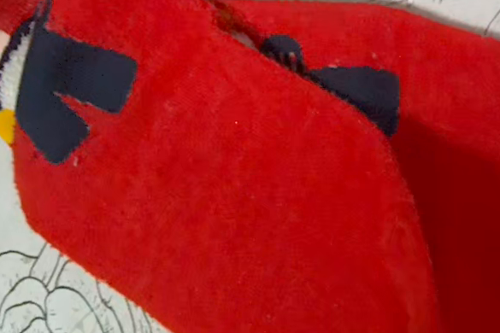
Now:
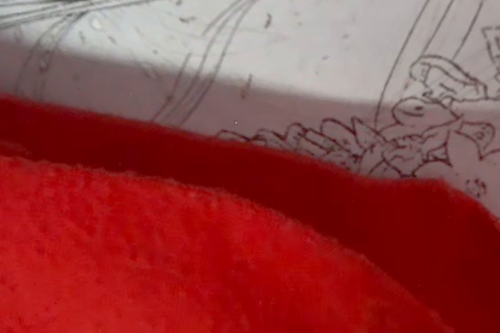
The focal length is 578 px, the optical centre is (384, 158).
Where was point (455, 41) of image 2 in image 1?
out of view
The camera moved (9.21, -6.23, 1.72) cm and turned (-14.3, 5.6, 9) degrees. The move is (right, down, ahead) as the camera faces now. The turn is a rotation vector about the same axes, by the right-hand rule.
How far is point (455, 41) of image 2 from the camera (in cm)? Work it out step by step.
In image 1: out of view, so can't triangulate
Depth by eye ≈ 11.8 cm
